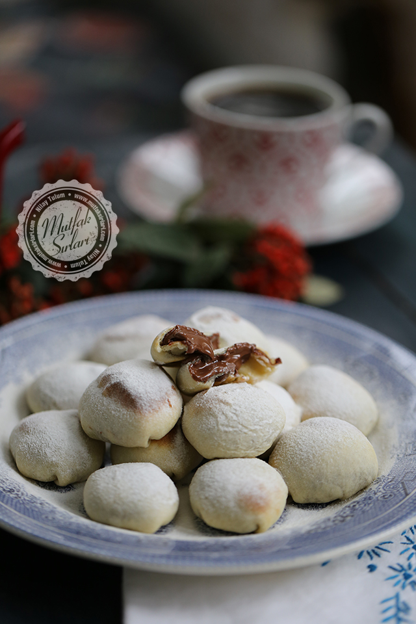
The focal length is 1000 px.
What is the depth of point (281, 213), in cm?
50.2
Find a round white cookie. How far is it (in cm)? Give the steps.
Pixel: (324, 460)
Opposite edges: (268, 460), (376, 461)
Apparent size = √((376 − 268)² + (461 − 460)²) = 108 px
Actual size ≈ 3.7 cm
Distance = focal length × actual size ÷ apparent size = 1000 × 3.7 ÷ 108 = 34.3 cm
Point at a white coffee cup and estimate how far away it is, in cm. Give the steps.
Pixel: (272, 143)
Opposite edges: (199, 153), (390, 123)
Apparent size = √((390 − 199)² + (153 − 123)²) = 193 px
Actual size ≈ 9.6 cm
Distance = focal length × actual size ÷ apparent size = 1000 × 9.6 ÷ 193 = 49.7 cm
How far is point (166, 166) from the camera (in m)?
0.55
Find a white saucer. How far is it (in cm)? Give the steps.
Pixel: (340, 197)
Opposite edges: (119, 173), (400, 199)
Apparent size = √((400 − 119)² + (199 − 173)²) = 282 px
Actual size ≈ 15.1 cm
Distance = focal length × actual size ÷ apparent size = 1000 × 15.1 ÷ 282 = 53.5 cm
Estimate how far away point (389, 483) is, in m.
0.34
